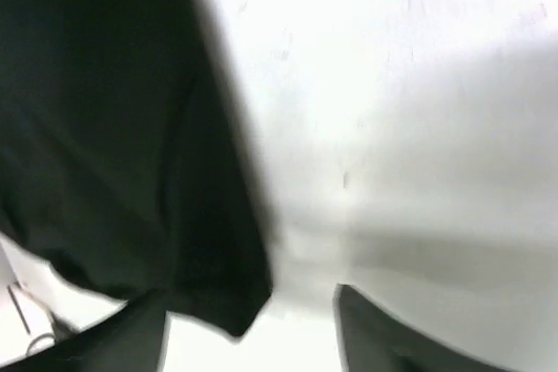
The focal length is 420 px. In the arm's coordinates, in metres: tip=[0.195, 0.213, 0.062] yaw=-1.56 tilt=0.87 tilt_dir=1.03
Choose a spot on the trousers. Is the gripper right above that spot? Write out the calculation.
Trousers: at (86, 123)
Going straight down, the gripper lands at: (319, 257)
Gap right in the image ≈ -0.085 m
Gap up in the image ≈ 0.052 m
Image right, in the arm's axes = (cos(yaw), sin(yaw)) = (cos(-1.56), sin(-1.56)) = (0.011, -1.000)
Image up, in the arm's axes = (-sin(yaw), cos(yaw)) = (1.000, 0.011)
Move = gap right · image right + gap up · image up = -0.085 · (0.011, -1.000) + 0.052 · (1.000, 0.011) = (0.051, 0.086) m
New position = tip + move = (0.195, 0.213) + (0.051, 0.086) = (0.246, 0.299) m
Distance to move = √(0.051² + 0.086²) = 0.100 m
Lined up (within 0.02 m)? 0.100 ≥ 0.02, so no
